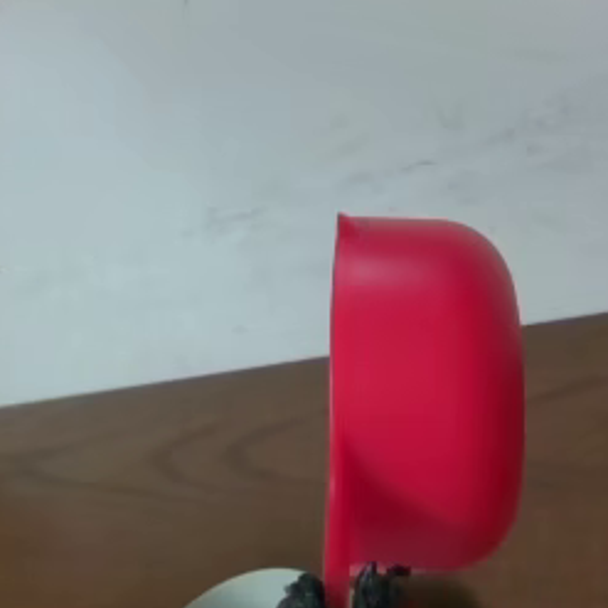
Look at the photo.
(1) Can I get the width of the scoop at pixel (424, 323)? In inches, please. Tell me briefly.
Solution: That'd be about 1.0 in.
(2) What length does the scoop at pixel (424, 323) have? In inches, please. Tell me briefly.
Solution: I'd guess 1.9 in.
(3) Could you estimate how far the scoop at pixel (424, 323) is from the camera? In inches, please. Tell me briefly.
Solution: The scoop at pixel (424, 323) sits about 4.0 in away.
